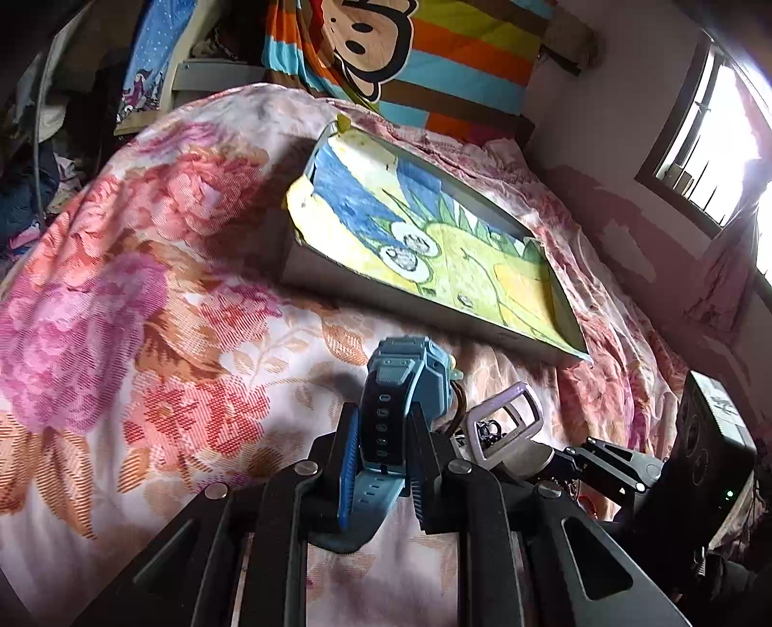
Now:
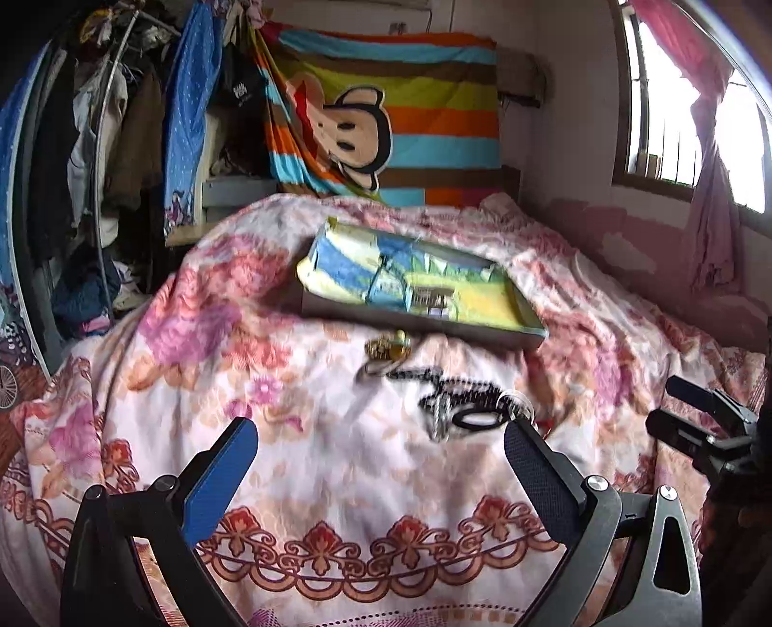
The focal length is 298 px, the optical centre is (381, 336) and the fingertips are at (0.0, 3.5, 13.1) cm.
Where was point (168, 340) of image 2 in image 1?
[35, 357]
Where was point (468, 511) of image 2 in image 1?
out of view
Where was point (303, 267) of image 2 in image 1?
[296, 191]
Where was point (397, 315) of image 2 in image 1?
[435, 306]
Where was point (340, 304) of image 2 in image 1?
[353, 274]
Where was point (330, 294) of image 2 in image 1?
[335, 249]
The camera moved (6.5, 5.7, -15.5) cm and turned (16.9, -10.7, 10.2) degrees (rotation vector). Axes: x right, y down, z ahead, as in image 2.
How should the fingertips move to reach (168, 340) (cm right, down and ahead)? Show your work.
Same point in image 1: (35, 357)
Lens distortion: too large to triangulate
Depth by eye ≈ 24.1 cm
Right of the camera ≈ -21.2 cm
Down from the camera ≈ 0.4 cm
From the fingertips = (right, down, depth) − fingertips = (-21.2, 0.4, 24.1) − (0.0, 3.5, 13.1) = (-21.2, -3.1, 11.0) cm
Would the fingertips close on that exact spot? no
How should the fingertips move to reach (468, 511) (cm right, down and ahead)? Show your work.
Same point in image 1: out of view, so can't triangulate
Depth by eye ≈ 14.5 cm
Right of the camera ≈ 5.0 cm
Down from the camera ≈ 10.1 cm
From the fingertips = (right, down, depth) − fingertips = (5.0, 10.1, 14.5) − (0.0, 3.5, 13.1) = (5.0, 6.6, 1.4) cm
Would the fingertips close on that exact spot? no
